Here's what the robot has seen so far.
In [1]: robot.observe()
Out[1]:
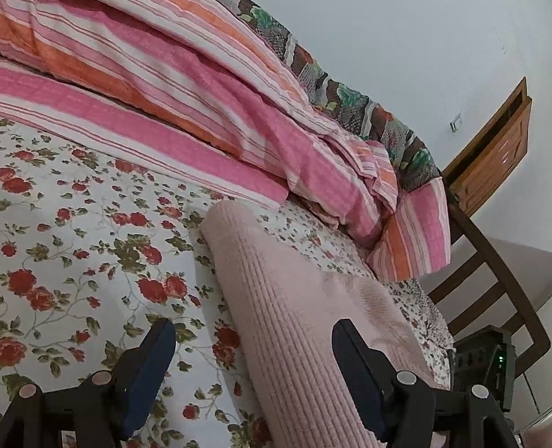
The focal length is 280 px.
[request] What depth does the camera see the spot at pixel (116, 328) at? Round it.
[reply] 13 cm
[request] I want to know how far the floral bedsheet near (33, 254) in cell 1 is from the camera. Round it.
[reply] 12 cm
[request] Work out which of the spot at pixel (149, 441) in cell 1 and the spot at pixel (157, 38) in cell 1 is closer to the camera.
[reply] the spot at pixel (149, 441) in cell 1
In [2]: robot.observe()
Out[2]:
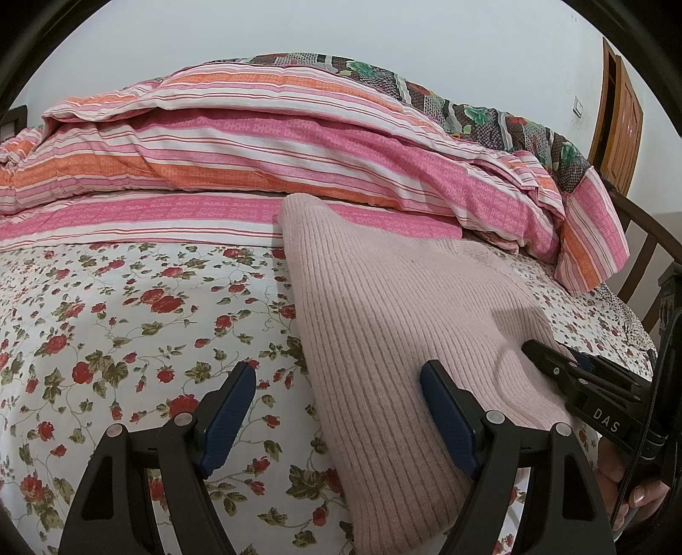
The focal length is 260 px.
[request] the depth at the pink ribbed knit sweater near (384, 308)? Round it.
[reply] 14 cm
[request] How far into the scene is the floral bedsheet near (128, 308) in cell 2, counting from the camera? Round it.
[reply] 15 cm
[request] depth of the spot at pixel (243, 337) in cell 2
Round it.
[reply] 17 cm
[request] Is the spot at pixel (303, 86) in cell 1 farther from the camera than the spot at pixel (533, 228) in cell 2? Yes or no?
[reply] yes
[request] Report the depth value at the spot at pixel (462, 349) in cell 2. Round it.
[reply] 13 cm
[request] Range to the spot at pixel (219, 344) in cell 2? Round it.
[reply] 16 cm
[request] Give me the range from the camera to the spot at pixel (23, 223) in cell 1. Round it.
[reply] 13 cm
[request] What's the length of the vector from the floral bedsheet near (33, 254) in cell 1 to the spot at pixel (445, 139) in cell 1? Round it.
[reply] 157 cm
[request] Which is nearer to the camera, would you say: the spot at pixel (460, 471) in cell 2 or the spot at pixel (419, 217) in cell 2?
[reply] the spot at pixel (460, 471) in cell 2
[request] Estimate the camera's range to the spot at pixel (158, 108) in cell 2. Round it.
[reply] 22 cm
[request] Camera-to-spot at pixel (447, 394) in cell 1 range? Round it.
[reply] 6 cm
